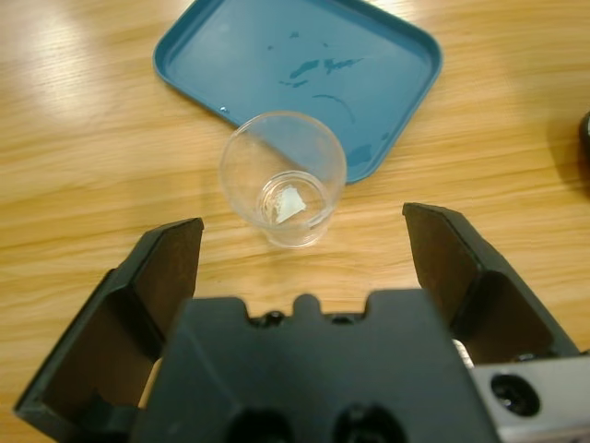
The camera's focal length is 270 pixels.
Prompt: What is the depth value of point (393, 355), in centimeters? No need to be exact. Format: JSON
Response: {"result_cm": 5}

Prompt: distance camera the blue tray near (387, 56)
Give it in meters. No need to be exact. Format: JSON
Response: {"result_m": 0.26}

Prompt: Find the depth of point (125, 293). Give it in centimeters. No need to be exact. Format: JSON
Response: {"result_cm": 7}

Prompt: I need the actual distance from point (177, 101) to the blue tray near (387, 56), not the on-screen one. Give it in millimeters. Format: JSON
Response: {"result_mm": 202}

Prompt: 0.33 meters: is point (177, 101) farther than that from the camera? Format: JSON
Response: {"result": false}

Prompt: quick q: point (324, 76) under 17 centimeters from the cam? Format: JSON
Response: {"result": false}

